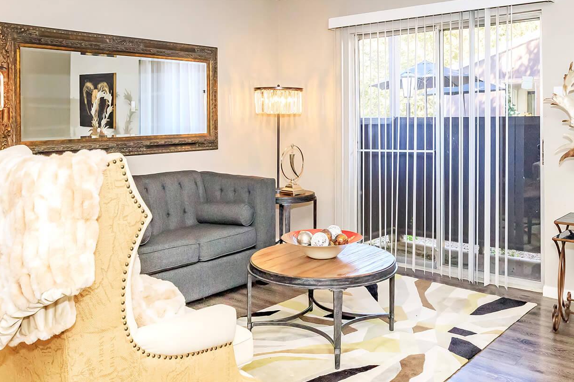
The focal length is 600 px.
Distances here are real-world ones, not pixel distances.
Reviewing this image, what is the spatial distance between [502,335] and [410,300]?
0.80 meters

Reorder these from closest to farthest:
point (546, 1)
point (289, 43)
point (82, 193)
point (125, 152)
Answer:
point (82, 193) < point (546, 1) < point (125, 152) < point (289, 43)

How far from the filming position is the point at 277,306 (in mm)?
4139

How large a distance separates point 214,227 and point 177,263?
0.55 meters

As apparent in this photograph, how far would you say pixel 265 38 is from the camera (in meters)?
5.76

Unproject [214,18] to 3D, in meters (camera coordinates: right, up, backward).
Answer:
(-0.62, 1.52, -5.27)

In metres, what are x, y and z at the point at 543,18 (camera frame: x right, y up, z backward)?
(1.84, 1.24, -4.08)

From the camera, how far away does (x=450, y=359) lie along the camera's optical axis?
320 cm

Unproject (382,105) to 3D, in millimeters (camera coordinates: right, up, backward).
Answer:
(835, 751, -5098)

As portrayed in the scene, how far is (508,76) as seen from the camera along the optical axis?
4314 mm

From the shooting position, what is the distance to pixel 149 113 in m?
4.85

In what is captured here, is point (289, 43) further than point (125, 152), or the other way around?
point (289, 43)

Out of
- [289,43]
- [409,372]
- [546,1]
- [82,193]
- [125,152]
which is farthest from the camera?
[289,43]

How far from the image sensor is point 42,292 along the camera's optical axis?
161 centimetres

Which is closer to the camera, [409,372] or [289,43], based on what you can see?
[409,372]

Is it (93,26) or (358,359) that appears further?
(93,26)

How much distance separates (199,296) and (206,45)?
87.3 inches

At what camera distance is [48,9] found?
13.8ft

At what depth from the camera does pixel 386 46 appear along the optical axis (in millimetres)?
5035

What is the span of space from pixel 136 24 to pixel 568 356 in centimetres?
382

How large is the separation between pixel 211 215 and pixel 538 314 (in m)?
2.50

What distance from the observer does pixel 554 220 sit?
4.17 metres

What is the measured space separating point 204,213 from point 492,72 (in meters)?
2.48
